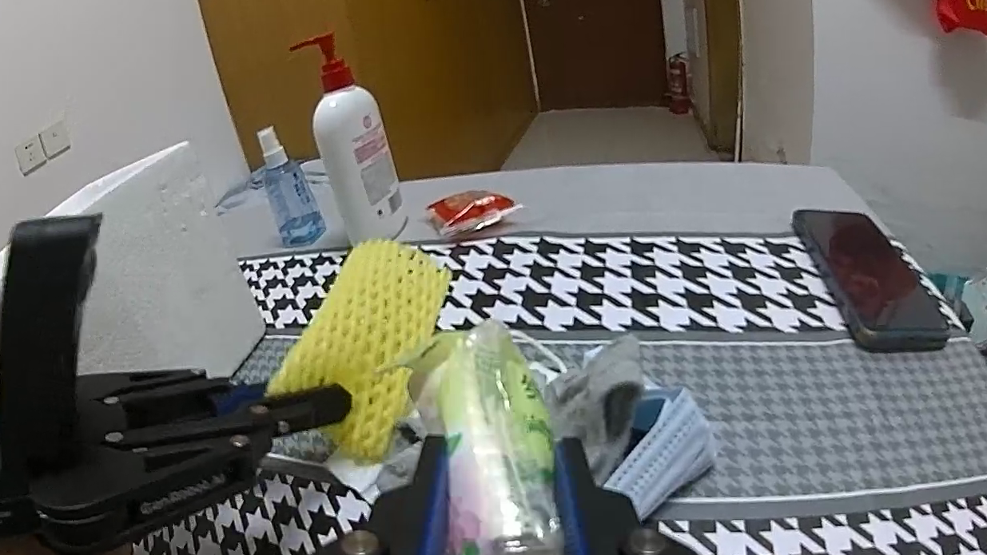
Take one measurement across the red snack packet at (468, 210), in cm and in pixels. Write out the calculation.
Actual size ≈ 7.6 cm
Endpoints: (430, 222), (511, 198)
Size in the image = √((511 − 430)² + (222 − 198)²) = 84 px
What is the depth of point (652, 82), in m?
3.311
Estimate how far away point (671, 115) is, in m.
3.191
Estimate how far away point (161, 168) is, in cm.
24.2
